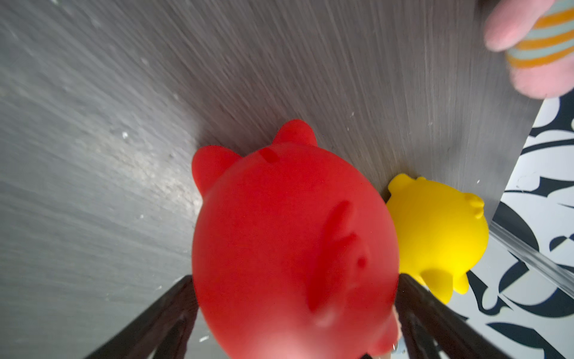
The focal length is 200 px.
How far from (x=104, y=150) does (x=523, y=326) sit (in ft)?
3.10

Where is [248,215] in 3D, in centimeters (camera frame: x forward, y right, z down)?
(7.5, -1.6, 1.5)

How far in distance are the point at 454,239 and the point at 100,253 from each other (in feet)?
0.96

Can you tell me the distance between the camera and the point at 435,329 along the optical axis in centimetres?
6.9

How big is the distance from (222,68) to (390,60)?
12.5 centimetres

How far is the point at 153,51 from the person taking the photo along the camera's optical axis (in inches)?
3.80

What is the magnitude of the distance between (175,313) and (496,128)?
415mm

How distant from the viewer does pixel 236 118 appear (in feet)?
0.42

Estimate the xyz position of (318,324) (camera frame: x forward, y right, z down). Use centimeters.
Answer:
(7.0, 0.9, 4.9)

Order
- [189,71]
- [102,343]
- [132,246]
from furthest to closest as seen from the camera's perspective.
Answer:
[102,343]
[132,246]
[189,71]

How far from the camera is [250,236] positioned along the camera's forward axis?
0.242 ft

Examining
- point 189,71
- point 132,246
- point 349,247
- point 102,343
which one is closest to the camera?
point 349,247

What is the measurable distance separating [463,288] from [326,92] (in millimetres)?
249

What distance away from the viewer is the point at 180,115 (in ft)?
0.38

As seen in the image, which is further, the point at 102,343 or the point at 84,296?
the point at 102,343

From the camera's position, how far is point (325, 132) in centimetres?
16.5

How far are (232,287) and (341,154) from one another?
0.14m

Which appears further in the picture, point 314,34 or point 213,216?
point 314,34

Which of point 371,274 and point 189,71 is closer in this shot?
point 371,274

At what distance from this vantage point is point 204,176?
114 millimetres

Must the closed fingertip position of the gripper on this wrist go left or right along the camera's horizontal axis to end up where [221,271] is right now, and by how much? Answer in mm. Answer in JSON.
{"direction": "left", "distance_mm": 26}

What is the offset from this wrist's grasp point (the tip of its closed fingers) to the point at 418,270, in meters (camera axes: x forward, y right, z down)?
(0.115, 0.132, 0.045)

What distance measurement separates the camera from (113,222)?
13.2 cm

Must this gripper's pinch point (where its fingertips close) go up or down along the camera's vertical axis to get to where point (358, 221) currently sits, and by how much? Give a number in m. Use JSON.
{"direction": "up", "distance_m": 0.033}

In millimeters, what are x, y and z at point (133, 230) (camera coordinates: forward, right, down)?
(141, -112, 38)

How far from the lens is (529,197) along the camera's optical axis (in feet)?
1.63

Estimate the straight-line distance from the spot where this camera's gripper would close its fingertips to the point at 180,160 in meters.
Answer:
0.10
